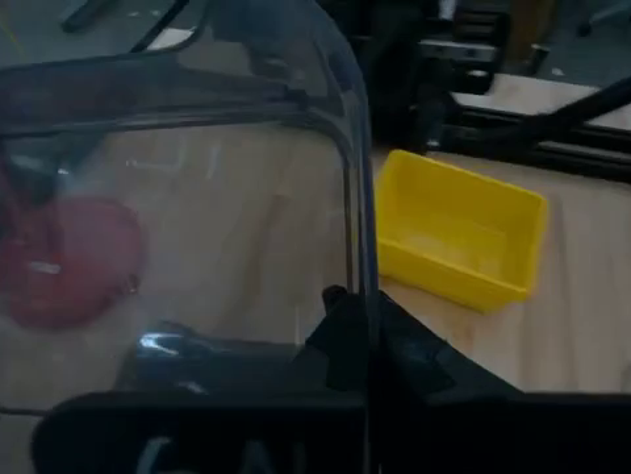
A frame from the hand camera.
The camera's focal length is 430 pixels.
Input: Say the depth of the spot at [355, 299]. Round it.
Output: Roughly 10 cm.
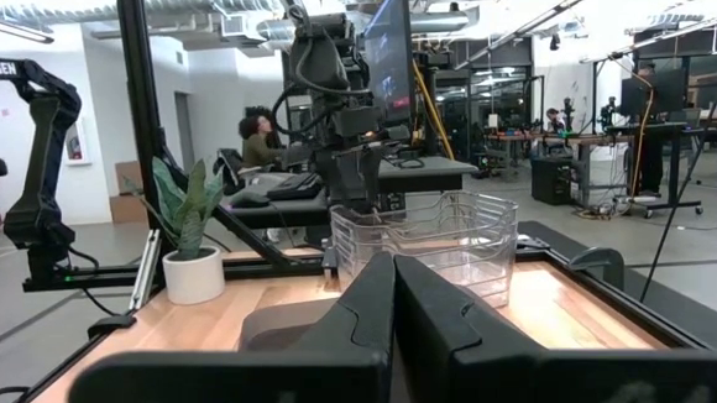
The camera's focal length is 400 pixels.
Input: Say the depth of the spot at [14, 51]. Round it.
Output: Roughly 453 cm.
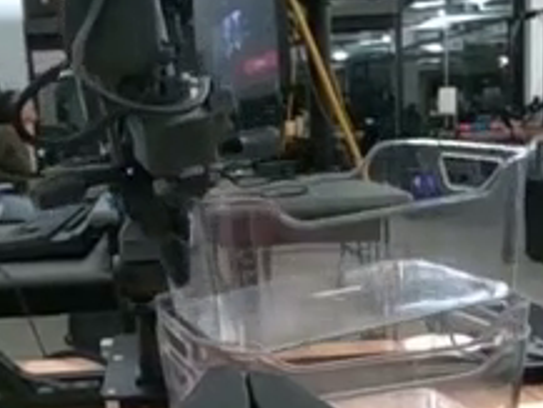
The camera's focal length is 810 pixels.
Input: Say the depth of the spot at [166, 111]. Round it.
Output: Roughly 51 cm.
